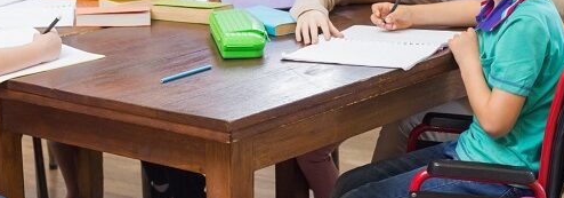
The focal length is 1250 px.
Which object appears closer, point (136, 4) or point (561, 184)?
point (561, 184)

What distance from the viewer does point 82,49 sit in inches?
87.9

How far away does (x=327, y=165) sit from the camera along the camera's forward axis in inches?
112

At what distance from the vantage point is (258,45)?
213cm

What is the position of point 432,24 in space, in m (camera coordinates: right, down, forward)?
(0.29, -0.14, 2.43)

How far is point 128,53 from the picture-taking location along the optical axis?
2.20m

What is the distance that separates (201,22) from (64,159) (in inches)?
36.2

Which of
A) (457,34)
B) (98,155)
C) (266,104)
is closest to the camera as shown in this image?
(266,104)

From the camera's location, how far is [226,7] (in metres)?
2.60

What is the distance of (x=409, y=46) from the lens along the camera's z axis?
2.23 metres

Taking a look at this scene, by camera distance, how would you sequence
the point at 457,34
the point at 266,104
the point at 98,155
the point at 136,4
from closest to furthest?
the point at 266,104 < the point at 457,34 < the point at 136,4 < the point at 98,155

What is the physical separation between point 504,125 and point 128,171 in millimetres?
2028

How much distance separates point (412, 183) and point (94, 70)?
0.55 meters

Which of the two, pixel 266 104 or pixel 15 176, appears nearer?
pixel 266 104

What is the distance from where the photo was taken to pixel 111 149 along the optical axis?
192 cm

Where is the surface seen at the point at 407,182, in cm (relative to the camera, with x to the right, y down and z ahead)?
(20, 14, 206)

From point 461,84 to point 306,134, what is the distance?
0.55m

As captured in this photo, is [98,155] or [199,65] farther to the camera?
[98,155]

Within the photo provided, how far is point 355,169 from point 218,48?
346 millimetres

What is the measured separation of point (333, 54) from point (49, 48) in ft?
1.59

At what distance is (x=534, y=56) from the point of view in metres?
1.92

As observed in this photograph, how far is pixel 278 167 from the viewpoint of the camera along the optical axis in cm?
286

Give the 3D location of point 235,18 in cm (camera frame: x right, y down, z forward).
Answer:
(-8, -15, 228)
